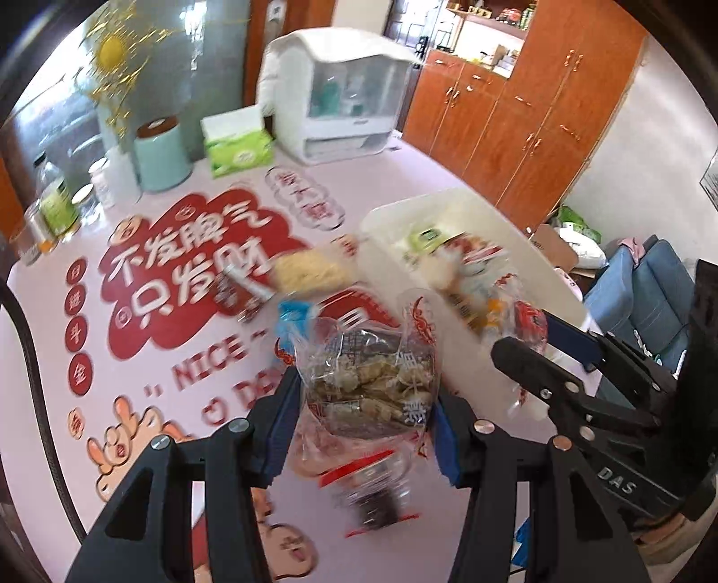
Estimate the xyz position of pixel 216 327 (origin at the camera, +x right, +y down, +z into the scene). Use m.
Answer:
(-0.169, 0.028, 0.300)

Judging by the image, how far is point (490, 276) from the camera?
1.171 ft

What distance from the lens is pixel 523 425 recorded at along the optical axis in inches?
11.77

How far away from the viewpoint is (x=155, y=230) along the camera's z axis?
360mm

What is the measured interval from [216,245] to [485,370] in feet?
1.28

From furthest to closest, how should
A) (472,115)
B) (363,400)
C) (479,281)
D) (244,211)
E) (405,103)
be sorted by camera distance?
(405,103) > (472,115) > (244,211) > (479,281) > (363,400)

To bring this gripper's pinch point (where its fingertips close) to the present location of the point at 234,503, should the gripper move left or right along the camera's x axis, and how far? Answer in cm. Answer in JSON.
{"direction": "left", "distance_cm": 2.8}

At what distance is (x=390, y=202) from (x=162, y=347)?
449 mm

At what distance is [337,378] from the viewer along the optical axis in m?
0.10

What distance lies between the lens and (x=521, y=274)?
1.323 feet

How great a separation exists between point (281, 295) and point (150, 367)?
190 millimetres

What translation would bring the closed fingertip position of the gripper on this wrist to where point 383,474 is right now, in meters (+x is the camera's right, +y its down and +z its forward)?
(0.028, 0.142, 0.116)

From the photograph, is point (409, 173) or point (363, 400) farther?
point (409, 173)

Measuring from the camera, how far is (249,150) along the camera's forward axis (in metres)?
0.45

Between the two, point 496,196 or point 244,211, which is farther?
point 496,196

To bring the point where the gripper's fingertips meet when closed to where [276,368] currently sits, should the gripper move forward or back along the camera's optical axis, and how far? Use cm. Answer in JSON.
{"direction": "forward", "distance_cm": 15.9}

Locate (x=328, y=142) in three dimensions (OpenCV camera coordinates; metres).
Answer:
(-0.060, -0.334, 0.499)

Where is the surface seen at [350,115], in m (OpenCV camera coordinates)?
(-0.014, -0.376, 0.456)

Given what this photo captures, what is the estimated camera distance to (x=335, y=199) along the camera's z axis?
47.1 centimetres

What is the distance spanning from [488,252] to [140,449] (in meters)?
0.52

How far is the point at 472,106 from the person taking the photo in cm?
142.8

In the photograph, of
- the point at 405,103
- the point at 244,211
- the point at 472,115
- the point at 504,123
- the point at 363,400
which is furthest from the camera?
the point at 405,103

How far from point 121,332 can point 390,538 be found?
40.2 centimetres

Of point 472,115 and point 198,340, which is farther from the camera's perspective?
point 472,115

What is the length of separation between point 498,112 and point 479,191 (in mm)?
636

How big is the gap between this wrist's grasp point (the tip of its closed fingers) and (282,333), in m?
0.20

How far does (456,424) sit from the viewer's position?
7.8 cm
